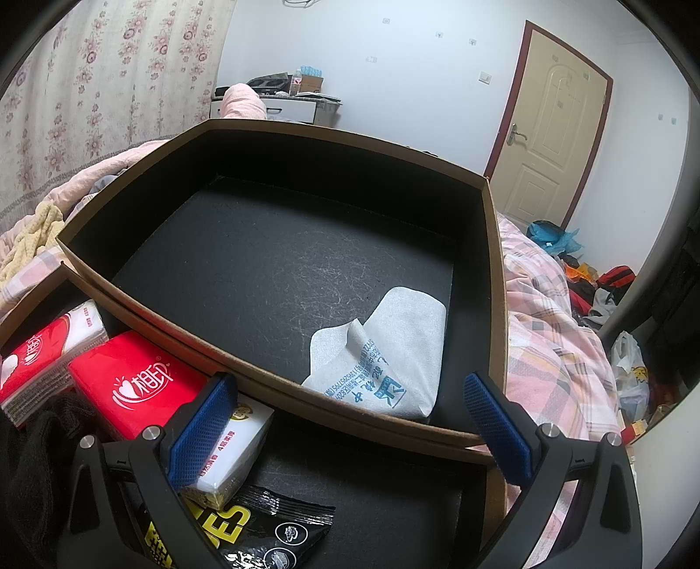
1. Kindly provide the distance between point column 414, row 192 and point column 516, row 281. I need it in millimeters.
About 200 millimeters.
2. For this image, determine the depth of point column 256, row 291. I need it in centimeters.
About 19.6 centimeters.
